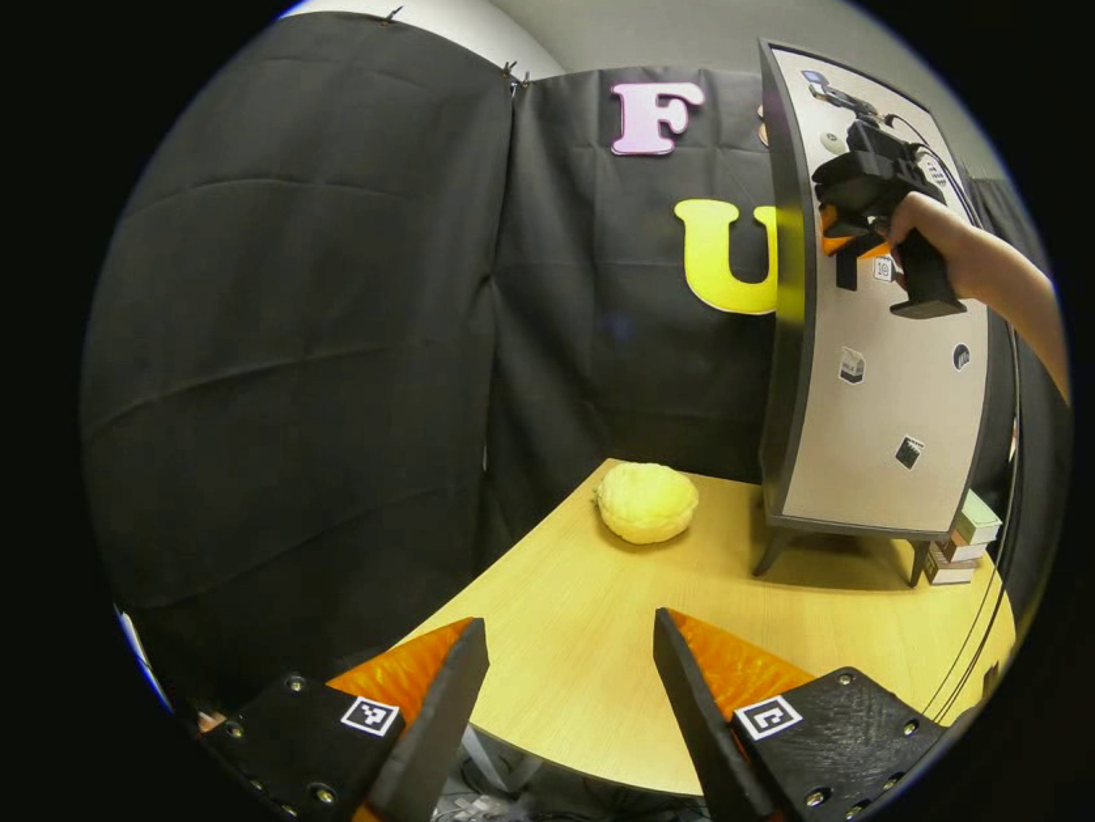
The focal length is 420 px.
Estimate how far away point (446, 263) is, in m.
0.98
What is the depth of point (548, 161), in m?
0.95
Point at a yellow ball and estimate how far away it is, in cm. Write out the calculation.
Location: (645, 495)
Edges: (597, 503), (697, 503)
Size in pixels = 697 - 597 = 100 px
Real size ≈ 18.3 cm
Depth = focal length × real size / size in pixels = 420 × 18.3 / 100 = 76.9 cm
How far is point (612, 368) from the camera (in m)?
1.08
